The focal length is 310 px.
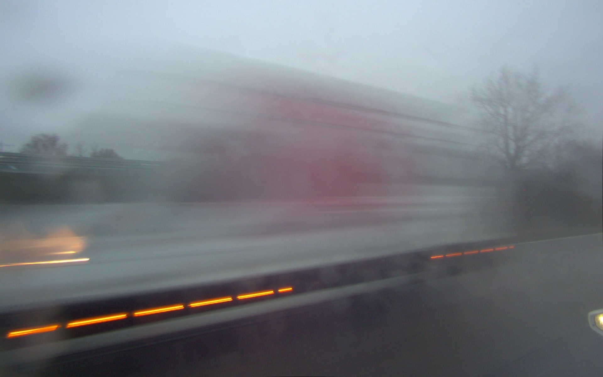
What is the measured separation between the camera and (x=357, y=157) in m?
3.35

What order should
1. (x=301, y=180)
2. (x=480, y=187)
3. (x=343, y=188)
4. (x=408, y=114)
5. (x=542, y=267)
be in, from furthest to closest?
(x=542, y=267)
(x=480, y=187)
(x=301, y=180)
(x=408, y=114)
(x=343, y=188)

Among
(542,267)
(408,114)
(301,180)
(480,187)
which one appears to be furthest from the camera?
(542,267)

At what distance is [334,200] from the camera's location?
3.25 m

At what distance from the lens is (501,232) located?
477cm

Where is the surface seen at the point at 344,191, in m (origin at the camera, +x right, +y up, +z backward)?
(0.42, -0.01, -3.27)

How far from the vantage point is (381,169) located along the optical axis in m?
3.51

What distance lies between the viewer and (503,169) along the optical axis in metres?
4.78

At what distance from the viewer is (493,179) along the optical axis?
180 inches

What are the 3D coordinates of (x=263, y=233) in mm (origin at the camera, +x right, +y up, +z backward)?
(-359, -370, -2773)

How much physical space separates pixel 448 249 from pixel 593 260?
5.32m

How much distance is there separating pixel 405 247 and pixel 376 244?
0.47m

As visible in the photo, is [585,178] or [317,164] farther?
[585,178]

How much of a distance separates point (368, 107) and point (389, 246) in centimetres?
152

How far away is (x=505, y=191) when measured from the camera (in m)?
4.77

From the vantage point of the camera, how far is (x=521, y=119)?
5.21m

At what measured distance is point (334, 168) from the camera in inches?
155

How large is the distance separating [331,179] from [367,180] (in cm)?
41

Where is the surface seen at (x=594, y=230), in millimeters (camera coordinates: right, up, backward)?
(12340, -1622, -13150)

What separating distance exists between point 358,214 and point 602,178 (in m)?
37.3

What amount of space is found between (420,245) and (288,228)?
1828 millimetres

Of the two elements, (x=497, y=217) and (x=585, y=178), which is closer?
(x=497, y=217)

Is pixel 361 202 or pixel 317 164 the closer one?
pixel 361 202
